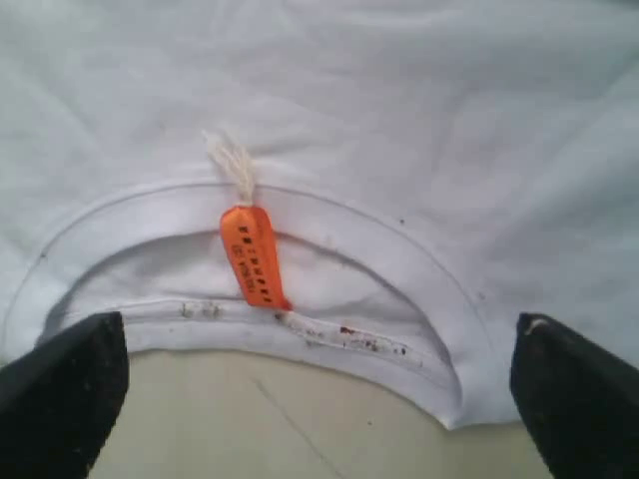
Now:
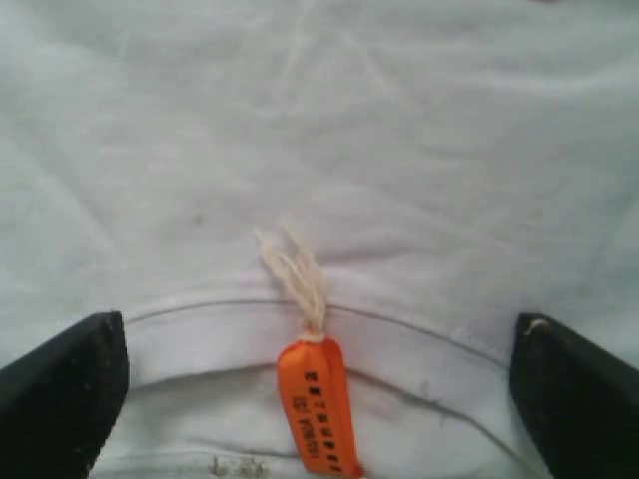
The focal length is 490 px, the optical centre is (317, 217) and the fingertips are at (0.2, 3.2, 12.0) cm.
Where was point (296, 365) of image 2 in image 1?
[232, 222]
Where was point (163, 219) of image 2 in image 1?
[134, 126]
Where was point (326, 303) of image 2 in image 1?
[256, 182]
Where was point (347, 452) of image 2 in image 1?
[275, 287]
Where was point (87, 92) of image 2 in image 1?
[71, 29]
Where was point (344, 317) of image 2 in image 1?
[270, 194]
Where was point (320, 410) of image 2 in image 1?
[252, 255]
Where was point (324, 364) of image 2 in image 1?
[253, 222]
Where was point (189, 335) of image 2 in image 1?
[158, 210]
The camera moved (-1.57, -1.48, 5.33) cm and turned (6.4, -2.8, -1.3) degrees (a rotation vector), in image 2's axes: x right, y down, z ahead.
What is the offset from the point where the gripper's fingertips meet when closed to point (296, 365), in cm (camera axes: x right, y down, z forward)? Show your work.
Same point in image 1: (232, 222)
Lens distortion: small
With the camera's turn undone = (232, 222) rotated by (-6.4, 2.8, 1.3) degrees = (255, 275)
Shift in y = 275 - 365 = -90 px
Pixels from centre = 275 - 217 = 58 px
Depth = (focal length * move down - pixels from centre * move ahead) / shift = (490 * (-1.48) - 58 * 5.33) / (-90) = (-725.2 - 309.14) / (-90) = -1034.34 / (-90) = 11.5 cm
Right of the camera = (x - centre x) * depth / focal length = (296 - 317) * 11.5 / 490 = -0.5 cm
Down from the camera = (y - centre y) * depth / focal length = (365 - 217) * 11.5 / 490 = 3.5 cm
Offset = (right, down, depth) - fingertips = (-0.5, 3.5, 11.5) - (0.2, 3.2, 12.0) = (-0.7, 0.3, -0.5) cm
If I closed now, would that point be between the fingertips? yes
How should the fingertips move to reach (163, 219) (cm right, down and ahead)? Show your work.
Same point in image 1: (134, 126)
Lens distortion: small
With the camera's turn undone = (134, 126) rotated by (-6.4, 2.8, 1.3) degrees = (165, 179)
Shift in y = 179 - 219 = -40 px
Pixels from centre = 179 - 217 = -38 px
Depth = (focal length * move down - pixels from centre * move ahead) / shift = (490 * (-1.48) - (-38) * 5.33) / (-40) = (-725.2 - (-202.54)) / (-40) = -522.66 / (-40) = 13.1 cm
Right of the camera = (x - centre x) * depth / focal length = (163 - 317) * 13.1 / 490 = -4.1 cm
Down from the camera = (y - centre y) * depth / focal length = (219 - 217) * 13.1 / 490 = 0.1 cm
Offset = (right, down, depth) - fingertips = (-4.1, 0.1, 13.1) - (0.2, 3.2, 12.0) = (-4.3, -3.1, 1.1) cm
If I closed now, would that point be between the fingertips? no
